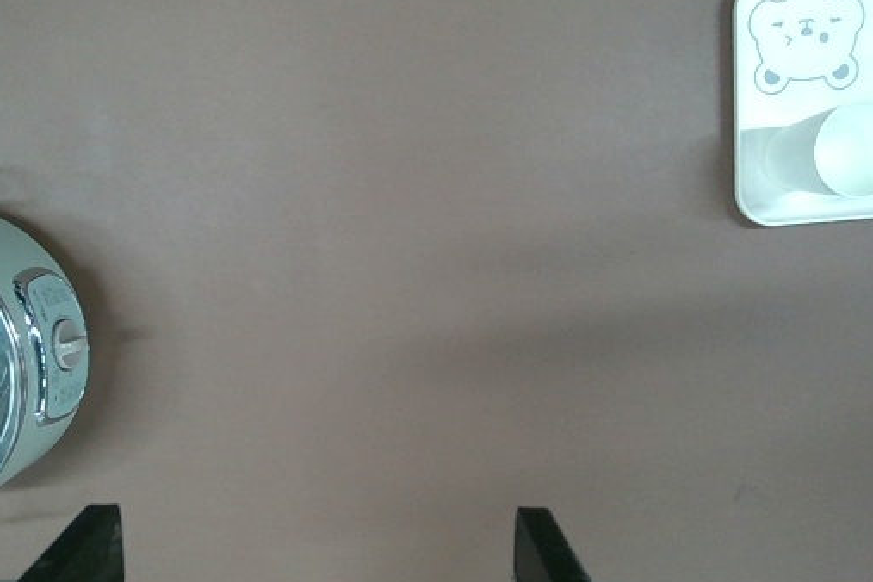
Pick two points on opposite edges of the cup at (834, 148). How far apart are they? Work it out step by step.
True size ≈ 6.5 cm
Edges: (834, 109), (834, 193)
Apparent size = 193 - 109 = 84 px
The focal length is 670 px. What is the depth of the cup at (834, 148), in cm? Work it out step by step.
Distance = focal length * true size / apparent size = 670 * 6.5 / 84 = 51.8 cm
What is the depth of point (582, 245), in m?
0.606
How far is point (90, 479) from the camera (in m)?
0.626
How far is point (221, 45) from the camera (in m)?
0.580
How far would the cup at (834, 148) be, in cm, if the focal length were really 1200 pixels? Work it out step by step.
Distance = focal length * true size / apparent size = 1200 * 6.5 / 84 = 92.9 cm
